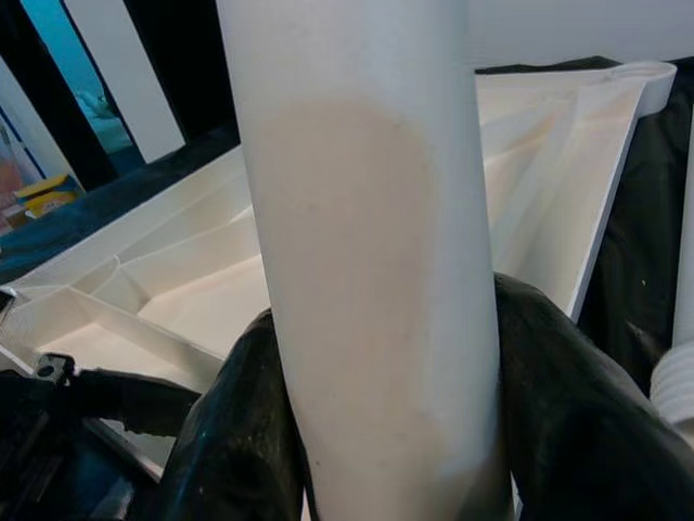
I'd like the distance from the camera to point (x=541, y=327). Answer in metres. Answer in JSON.
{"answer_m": 0.06}
Point (x=392, y=478) — depth (metres)? Answer in JSON.
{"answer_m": 0.06}
Of point (x=155, y=414) and point (x=265, y=453), which sits deeper in the scene? Answer in JSON.
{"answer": "point (x=155, y=414)"}
closer one? point (x=613, y=338) / point (x=332, y=495)
Answer in JSON.
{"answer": "point (x=332, y=495)"}
i need the depth for point (x=472, y=401)
Answer in metres. Answer in JSON.
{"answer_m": 0.06}
If you stretched a string from point (x=265, y=453) straight to point (x=155, y=414), how long would it be (metres)? Answer in JSON.
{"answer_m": 0.14}
